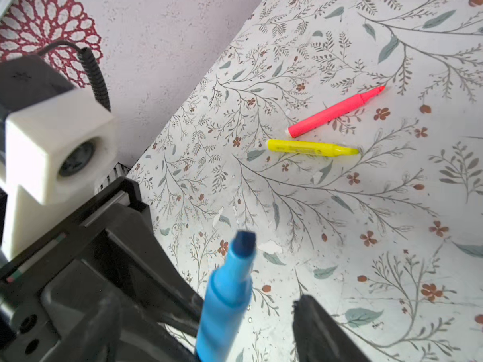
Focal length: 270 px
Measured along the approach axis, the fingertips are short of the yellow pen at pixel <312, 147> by 239mm.
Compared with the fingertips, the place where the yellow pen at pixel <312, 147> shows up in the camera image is higher.
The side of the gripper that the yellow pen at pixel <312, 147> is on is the right.
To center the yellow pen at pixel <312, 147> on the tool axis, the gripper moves 134mm right and 52mm down.
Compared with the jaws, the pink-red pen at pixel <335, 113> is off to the right.
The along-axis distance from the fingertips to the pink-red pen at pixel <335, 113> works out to 261mm.
